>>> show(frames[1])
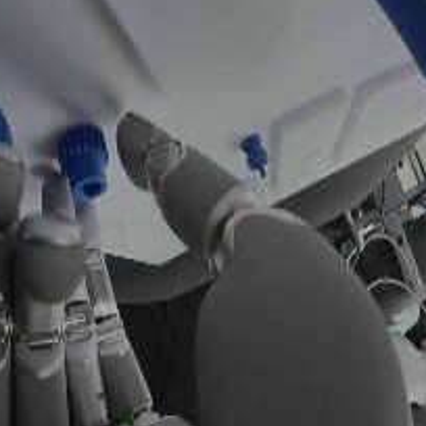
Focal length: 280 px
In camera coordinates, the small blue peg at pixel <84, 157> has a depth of ten centimetres.
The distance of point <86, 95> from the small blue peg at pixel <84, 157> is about two centimetres.
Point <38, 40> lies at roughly seven centimetres from the camera.
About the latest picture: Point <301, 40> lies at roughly eleven centimetres from the camera.
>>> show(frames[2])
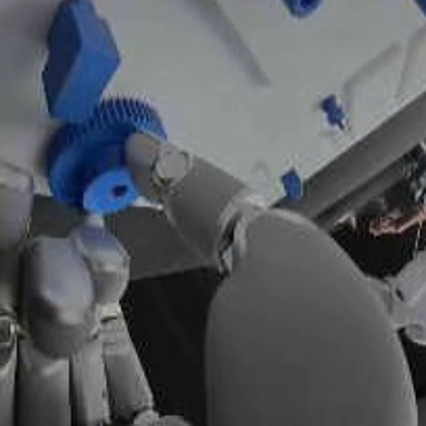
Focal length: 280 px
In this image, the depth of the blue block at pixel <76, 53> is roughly six centimetres.
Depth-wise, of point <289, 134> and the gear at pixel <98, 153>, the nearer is the gear at pixel <98, 153>.
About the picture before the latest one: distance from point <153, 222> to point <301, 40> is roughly sixteen centimetres
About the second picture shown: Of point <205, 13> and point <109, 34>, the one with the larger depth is point <205, 13>.
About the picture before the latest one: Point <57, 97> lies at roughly nine centimetres from the camera.
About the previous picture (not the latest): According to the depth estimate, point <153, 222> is twenty-three centimetres from the camera.
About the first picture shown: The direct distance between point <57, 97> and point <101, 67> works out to two centimetres.
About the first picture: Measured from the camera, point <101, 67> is nine centimetres away.
